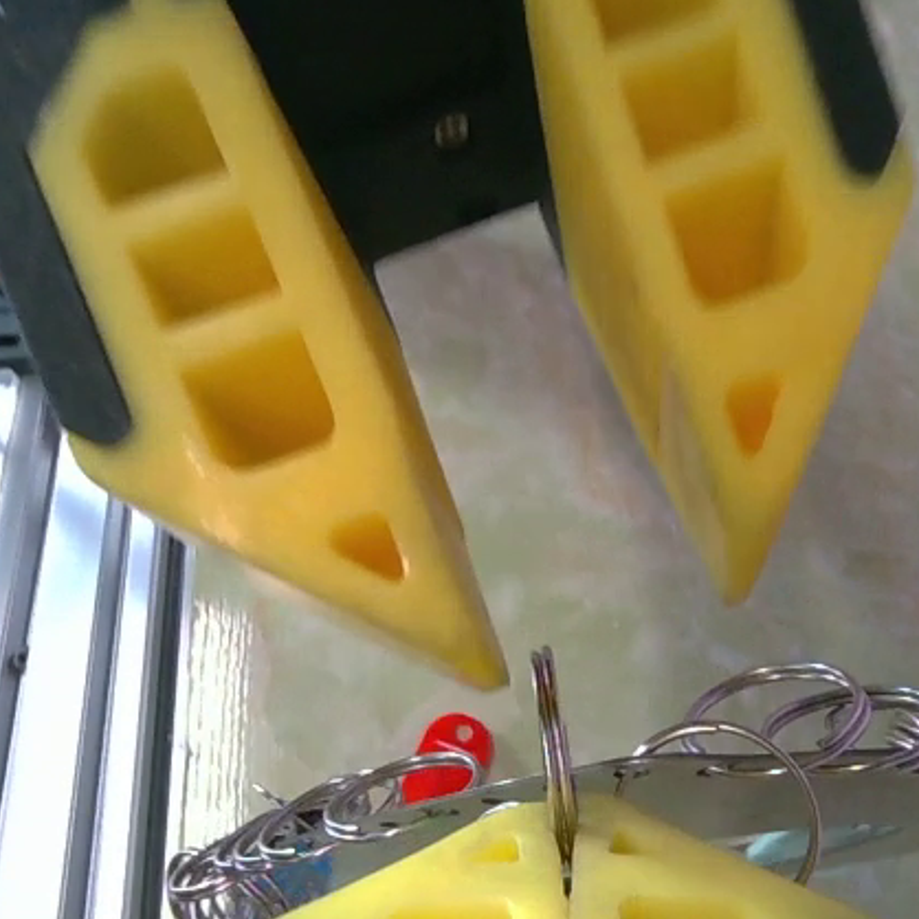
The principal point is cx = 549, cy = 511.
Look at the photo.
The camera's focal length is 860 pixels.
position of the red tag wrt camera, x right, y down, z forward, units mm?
-29, 70, 273
